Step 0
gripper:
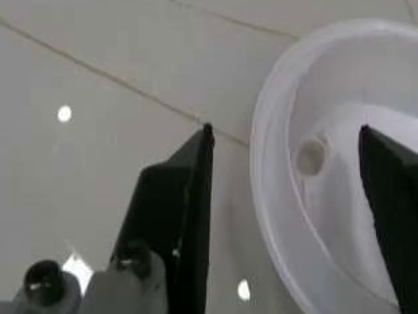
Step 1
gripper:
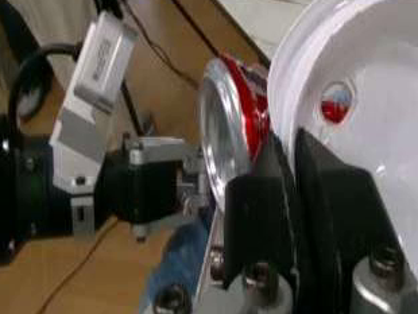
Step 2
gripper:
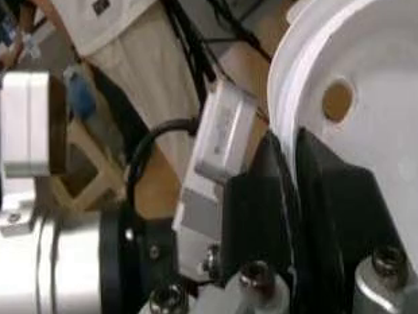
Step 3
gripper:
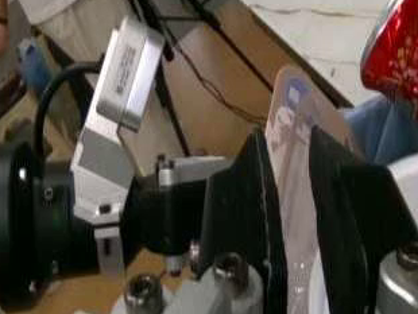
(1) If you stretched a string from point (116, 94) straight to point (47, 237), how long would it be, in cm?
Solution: 6.0cm.
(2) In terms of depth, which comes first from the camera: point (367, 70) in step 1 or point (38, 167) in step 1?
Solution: Point (367, 70) in step 1.
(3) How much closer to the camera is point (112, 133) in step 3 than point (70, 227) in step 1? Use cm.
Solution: 3.5cm.
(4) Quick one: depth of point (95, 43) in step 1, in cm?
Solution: 24.6cm.
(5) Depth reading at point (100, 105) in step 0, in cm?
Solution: 14.9cm.
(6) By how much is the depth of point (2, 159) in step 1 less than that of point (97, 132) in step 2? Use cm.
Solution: 238.1cm.
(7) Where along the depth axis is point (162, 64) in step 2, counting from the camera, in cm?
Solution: 129.9cm.
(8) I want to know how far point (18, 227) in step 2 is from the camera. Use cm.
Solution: 21.4cm.
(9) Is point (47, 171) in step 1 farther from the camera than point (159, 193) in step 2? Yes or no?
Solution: No.
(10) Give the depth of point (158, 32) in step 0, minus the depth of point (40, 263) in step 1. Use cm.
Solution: -166.7cm.
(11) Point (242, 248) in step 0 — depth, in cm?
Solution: 12.6cm.
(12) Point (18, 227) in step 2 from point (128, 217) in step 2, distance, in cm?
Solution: 5.2cm.
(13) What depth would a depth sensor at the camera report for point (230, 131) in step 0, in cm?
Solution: 14.4cm.
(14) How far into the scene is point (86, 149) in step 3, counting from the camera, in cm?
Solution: 21.1cm.
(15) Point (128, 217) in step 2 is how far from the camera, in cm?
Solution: 22.6cm.
